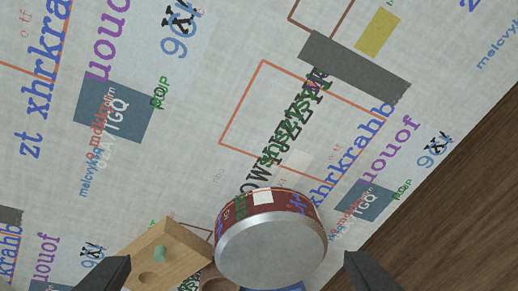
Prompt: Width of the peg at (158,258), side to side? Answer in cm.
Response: 0.9

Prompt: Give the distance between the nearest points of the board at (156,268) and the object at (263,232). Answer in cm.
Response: 0.8

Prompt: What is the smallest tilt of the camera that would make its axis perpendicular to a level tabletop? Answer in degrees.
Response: 33

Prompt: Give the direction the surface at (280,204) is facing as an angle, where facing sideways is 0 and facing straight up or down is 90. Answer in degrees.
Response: 0

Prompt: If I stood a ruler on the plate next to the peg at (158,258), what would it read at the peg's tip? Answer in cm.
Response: 0.9

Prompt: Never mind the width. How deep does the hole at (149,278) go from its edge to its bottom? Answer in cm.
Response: 0.6

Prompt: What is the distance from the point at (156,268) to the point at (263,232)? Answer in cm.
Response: 9.9

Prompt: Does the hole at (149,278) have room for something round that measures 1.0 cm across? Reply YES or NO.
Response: YES

